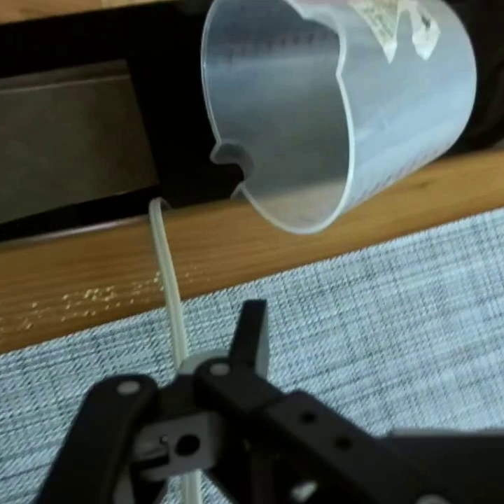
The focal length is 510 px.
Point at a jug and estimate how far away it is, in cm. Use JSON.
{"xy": [414, 98], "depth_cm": 25.3}
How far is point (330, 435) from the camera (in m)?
0.087
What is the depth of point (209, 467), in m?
0.116
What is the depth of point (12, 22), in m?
0.239
